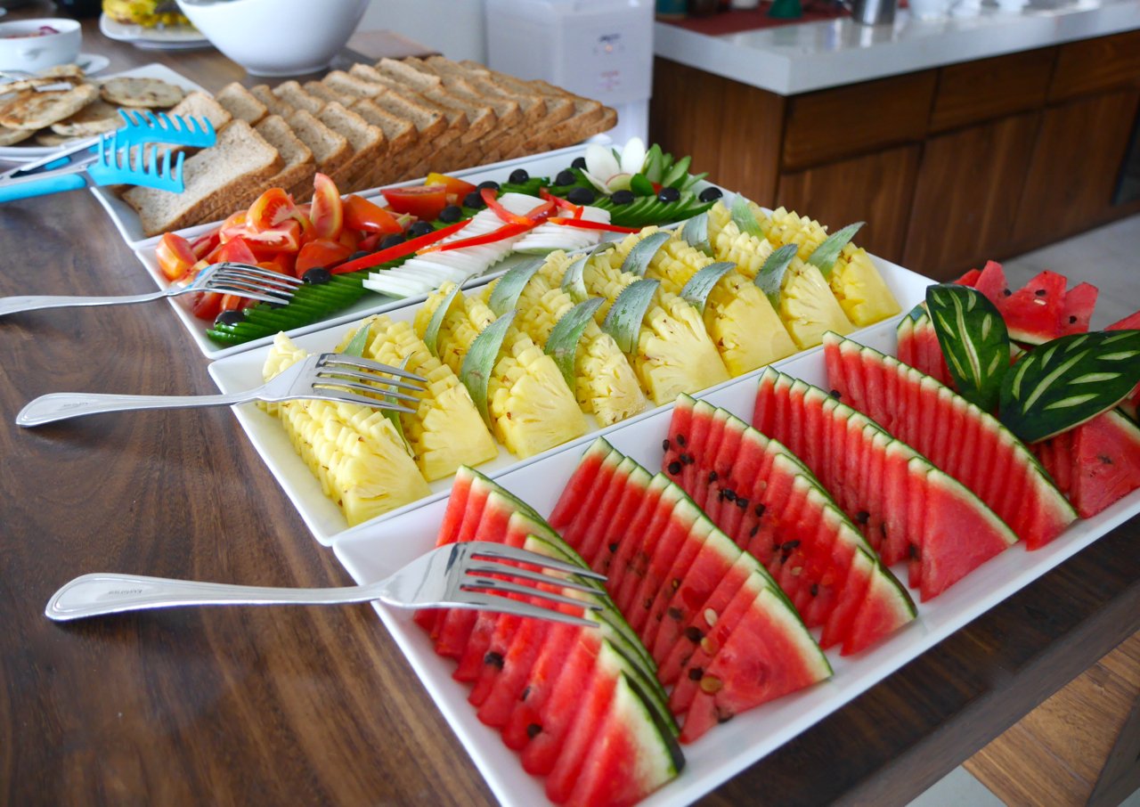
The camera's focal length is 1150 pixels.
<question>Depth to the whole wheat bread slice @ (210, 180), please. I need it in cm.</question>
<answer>about 80.6 cm</answer>
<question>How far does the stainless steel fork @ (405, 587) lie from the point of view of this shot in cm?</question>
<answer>about 43.7 cm</answer>
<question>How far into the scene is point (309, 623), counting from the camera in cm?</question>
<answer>about 46.0 cm</answer>
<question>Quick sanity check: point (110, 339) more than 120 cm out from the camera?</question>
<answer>nope</answer>
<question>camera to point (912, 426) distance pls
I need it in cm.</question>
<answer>about 53.8 cm</answer>
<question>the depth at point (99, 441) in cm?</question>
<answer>about 56.4 cm</answer>
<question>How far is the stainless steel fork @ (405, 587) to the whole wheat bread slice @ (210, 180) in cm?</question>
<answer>about 47.2 cm</answer>
